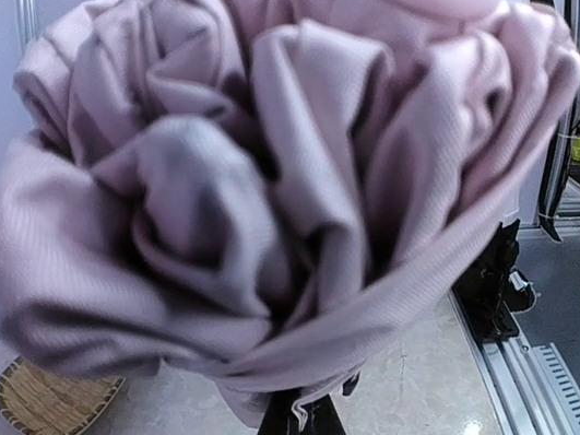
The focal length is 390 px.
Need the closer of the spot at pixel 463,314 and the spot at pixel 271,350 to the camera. the spot at pixel 271,350
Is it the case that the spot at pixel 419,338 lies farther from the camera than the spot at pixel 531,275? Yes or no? no
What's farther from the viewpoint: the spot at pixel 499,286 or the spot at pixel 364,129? the spot at pixel 499,286
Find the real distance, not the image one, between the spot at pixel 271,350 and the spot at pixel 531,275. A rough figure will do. about 663 mm
